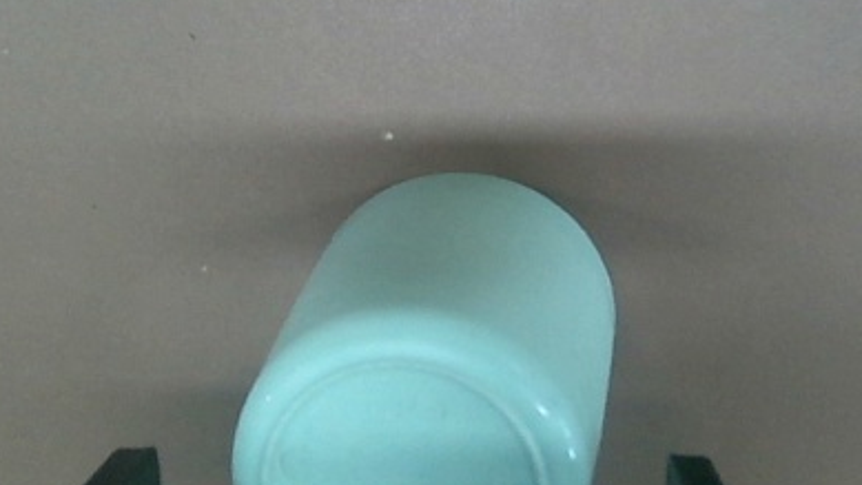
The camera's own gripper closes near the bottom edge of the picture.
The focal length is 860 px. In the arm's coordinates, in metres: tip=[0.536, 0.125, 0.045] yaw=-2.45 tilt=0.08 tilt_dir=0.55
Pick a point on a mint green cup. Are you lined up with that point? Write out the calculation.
Mint green cup: at (415, 450)
Going straight down, the gripper lands at: (421, 477)
Offset right in the image ≈ 0.005 m
Offset up in the image ≈ 0.022 m
Image right, in the arm's axes = (cos(yaw), sin(yaw)) = (cos(-2.45), sin(-2.45)) = (-0.770, -0.638)
Image up, in the arm's axes = (-sin(yaw), cos(yaw)) = (0.638, -0.770)
Move = offset right × image right + offset up × image up = 0.005 × (-0.770, -0.638) + 0.022 × (0.638, -0.770) = (0.010, -0.020) m
Target = tip + move = (0.536, 0.125) + (0.010, -0.020) = (0.546, 0.105) m
Distance to move = √(0.010² + (-0.020)²) = 0.022 m
Lined up (within 0.02 m)? 0.022 ≥ 0.02, so no
